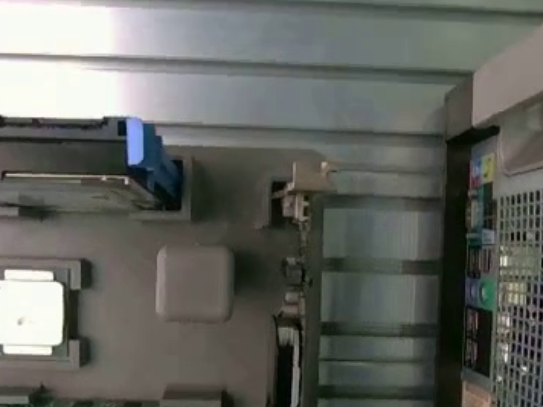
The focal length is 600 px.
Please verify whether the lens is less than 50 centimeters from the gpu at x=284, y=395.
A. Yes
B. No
A

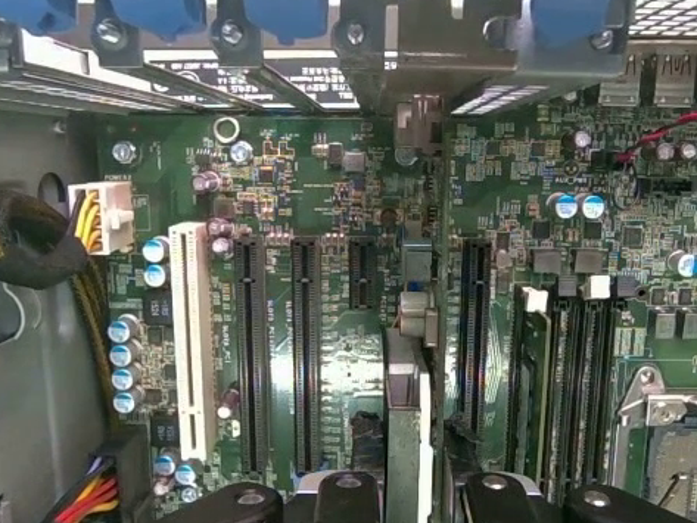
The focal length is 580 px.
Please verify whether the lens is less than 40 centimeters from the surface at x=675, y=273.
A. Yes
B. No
A

